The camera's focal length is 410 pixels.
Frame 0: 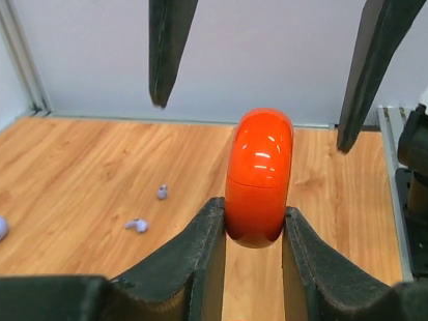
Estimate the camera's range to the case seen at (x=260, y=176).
121 millimeters.
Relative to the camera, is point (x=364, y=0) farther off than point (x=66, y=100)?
No.
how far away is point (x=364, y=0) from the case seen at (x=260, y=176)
649 millimeters.
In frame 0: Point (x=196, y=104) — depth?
854 millimeters.
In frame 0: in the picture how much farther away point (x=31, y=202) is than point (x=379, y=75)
480 millimeters.
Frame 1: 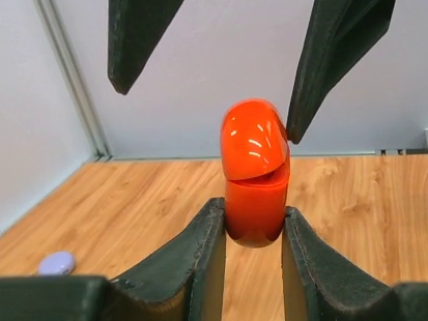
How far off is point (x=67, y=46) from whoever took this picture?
907 millimeters.
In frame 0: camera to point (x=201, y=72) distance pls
811 millimeters.
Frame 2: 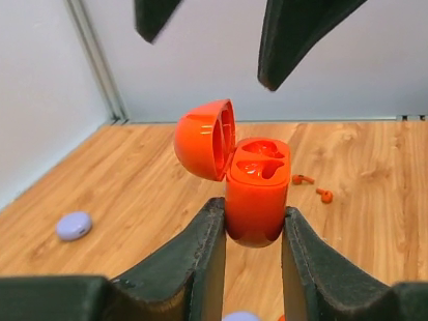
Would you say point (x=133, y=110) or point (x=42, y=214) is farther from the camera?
Point (x=133, y=110).
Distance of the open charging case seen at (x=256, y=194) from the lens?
121 millimeters.
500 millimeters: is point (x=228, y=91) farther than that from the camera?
Yes.
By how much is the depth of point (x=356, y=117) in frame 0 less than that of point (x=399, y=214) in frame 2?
332 millimeters.
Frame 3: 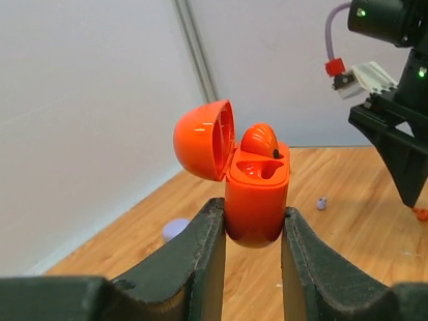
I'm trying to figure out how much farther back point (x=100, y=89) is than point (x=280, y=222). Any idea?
670 millimeters.
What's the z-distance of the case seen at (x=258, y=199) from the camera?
122 millimeters.
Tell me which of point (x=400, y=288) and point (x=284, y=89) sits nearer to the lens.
Point (x=400, y=288).
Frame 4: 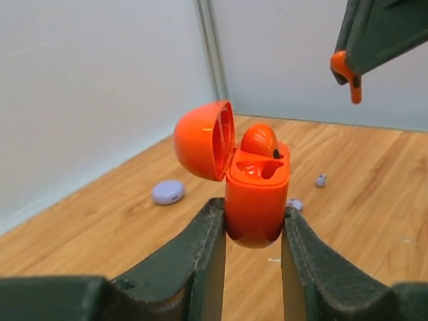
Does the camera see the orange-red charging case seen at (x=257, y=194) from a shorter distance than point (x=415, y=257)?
Yes.
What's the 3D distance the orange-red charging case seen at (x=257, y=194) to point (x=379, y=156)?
552 millimeters.
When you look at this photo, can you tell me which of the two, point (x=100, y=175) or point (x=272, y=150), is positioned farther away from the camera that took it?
Point (x=100, y=175).
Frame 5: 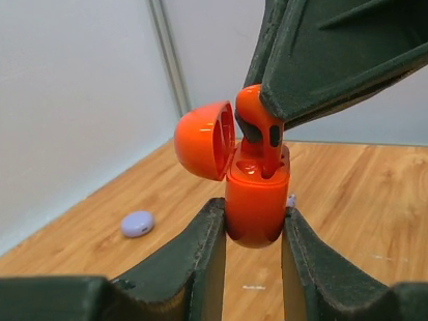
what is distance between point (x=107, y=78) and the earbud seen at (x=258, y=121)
766 millimeters.
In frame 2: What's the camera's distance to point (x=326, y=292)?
68 millimeters.
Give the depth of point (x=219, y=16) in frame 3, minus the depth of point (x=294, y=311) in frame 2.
826 millimeters.
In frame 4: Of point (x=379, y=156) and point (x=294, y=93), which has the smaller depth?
Point (x=379, y=156).
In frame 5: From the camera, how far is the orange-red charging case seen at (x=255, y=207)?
123 millimeters.
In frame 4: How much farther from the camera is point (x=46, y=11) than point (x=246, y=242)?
543 millimeters.
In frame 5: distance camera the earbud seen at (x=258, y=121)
119 millimeters.
